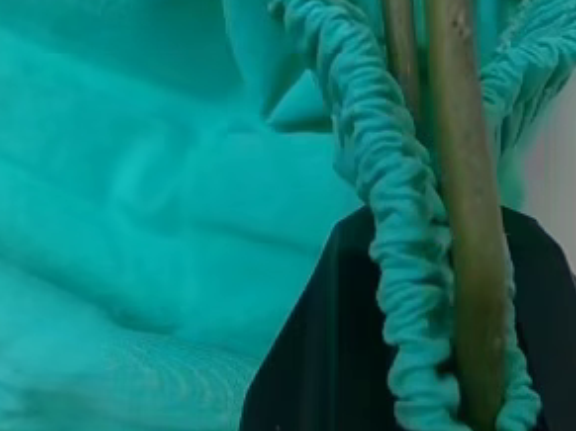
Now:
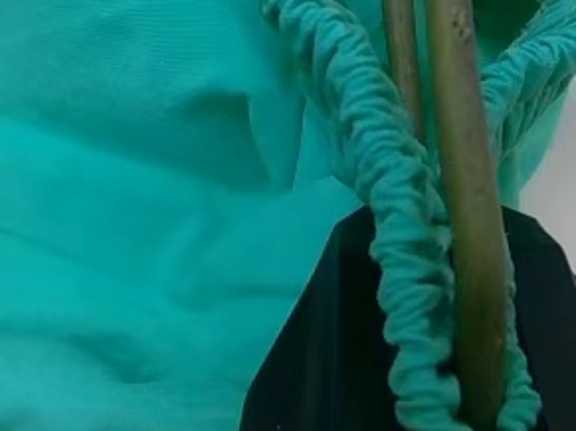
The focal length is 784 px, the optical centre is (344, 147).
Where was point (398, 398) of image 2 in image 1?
on the gripper
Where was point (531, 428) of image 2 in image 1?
on the gripper
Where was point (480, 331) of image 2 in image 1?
on the gripper
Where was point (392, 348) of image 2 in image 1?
on the gripper
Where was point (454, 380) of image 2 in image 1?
on the gripper
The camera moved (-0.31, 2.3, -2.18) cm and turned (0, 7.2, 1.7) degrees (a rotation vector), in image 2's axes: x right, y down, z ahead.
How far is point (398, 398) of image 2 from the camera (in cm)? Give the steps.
Match in image 1: it moves with the camera, so can't triangulate
Depth ≈ 6.1 cm
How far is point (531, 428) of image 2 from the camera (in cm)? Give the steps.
Match in image 1: it moves with the camera, so can't triangulate
Depth ≈ 6.1 cm
